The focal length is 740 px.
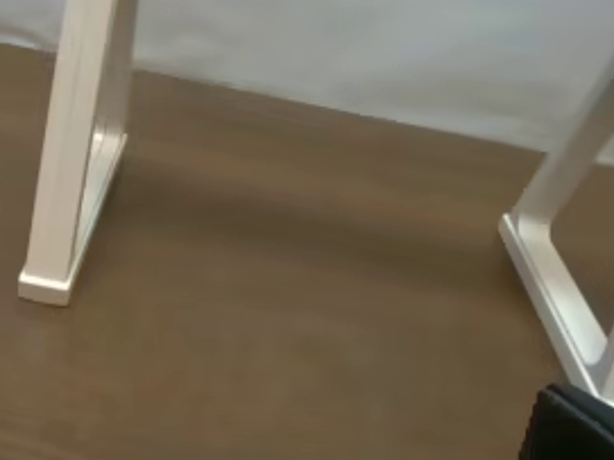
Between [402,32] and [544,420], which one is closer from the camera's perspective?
[544,420]

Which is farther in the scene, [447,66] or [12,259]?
[447,66]

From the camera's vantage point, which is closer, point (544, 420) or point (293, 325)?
point (544, 420)

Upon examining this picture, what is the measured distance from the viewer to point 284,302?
40.4cm

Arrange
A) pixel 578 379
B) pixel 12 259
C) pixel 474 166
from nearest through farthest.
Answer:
1. pixel 12 259
2. pixel 578 379
3. pixel 474 166

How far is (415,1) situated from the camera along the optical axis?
1.952 ft

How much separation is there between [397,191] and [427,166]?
0.192 ft

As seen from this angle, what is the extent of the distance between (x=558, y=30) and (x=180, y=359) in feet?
1.410

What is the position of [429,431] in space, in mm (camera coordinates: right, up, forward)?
(53, -90, 357)

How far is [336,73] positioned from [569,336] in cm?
29.3

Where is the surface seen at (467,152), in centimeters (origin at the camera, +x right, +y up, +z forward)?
(12.6, 6.3, 62.4)

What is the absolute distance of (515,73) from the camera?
24.85 inches

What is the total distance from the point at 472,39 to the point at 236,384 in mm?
384

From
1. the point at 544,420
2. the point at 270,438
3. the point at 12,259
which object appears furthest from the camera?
the point at 12,259

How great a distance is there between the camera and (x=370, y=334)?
403mm

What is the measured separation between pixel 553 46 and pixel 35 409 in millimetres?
496

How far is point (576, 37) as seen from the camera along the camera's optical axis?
0.620 metres

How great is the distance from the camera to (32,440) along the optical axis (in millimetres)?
288

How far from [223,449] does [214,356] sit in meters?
0.052

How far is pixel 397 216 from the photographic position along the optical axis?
51.1cm

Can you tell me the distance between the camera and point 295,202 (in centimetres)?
49.1

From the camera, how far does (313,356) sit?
0.376m

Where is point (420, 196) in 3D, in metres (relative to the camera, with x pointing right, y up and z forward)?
(0.077, 0.025, 0.544)
